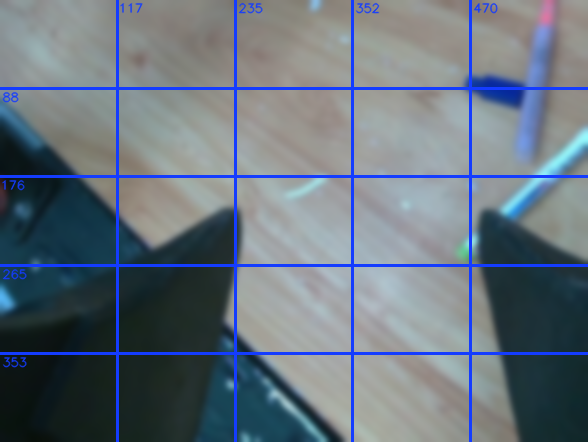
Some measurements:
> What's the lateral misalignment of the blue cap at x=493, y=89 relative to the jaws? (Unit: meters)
0.083 m right
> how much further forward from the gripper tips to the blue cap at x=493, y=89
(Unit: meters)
0.125 m
